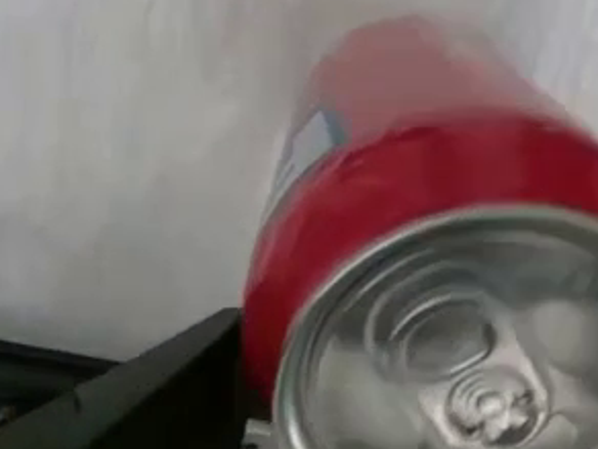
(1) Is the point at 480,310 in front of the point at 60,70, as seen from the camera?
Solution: yes
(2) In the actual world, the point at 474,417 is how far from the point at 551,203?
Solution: 3.4 centimeters
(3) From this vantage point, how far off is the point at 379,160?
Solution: 9.1 centimeters
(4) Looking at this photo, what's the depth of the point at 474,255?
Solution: 8.6 centimeters
